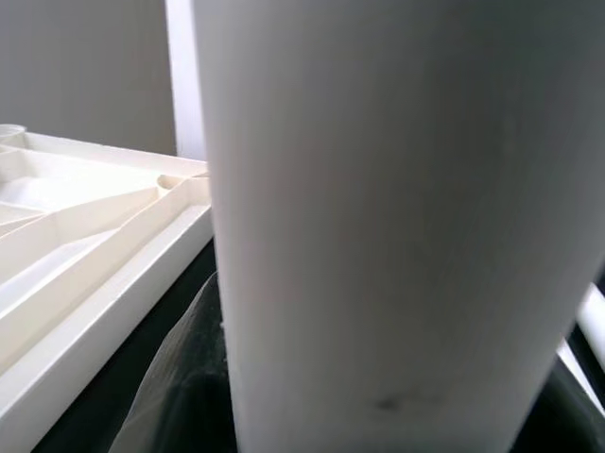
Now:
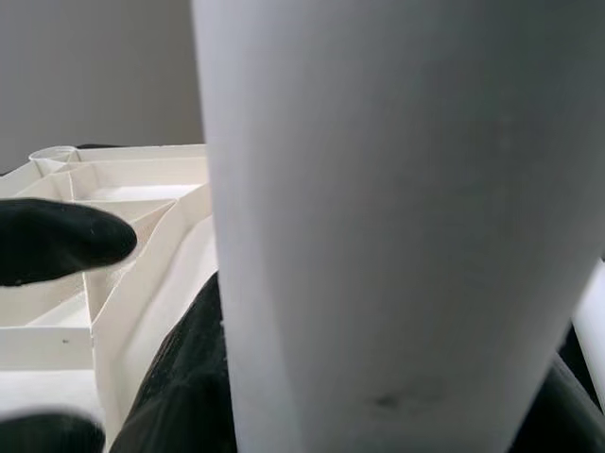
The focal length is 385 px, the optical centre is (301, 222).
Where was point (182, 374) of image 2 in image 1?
on the gripper
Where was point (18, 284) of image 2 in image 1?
out of view
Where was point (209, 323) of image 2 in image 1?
on the gripper
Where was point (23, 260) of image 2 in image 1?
out of view
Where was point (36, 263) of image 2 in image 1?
out of view
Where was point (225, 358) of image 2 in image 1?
on the gripper
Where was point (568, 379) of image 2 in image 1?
on the gripper
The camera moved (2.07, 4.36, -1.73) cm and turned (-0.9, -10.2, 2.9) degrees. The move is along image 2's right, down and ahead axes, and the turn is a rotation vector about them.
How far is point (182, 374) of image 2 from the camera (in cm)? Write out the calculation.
Same point in image 1: it moves with the camera, so can't triangulate
Depth by eye ≈ 6.3 cm
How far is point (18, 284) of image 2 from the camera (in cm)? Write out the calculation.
Same point in image 1: out of view, so can't triangulate
Depth by eye ≈ 12.6 cm
